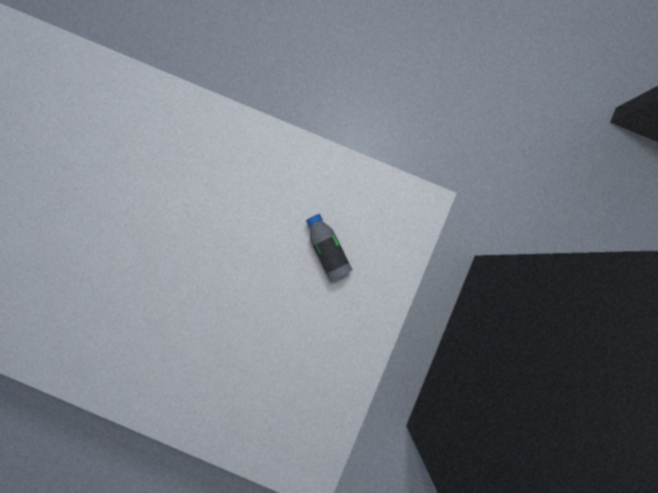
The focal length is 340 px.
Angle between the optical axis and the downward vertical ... 2°
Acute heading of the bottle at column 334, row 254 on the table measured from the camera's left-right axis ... 64°
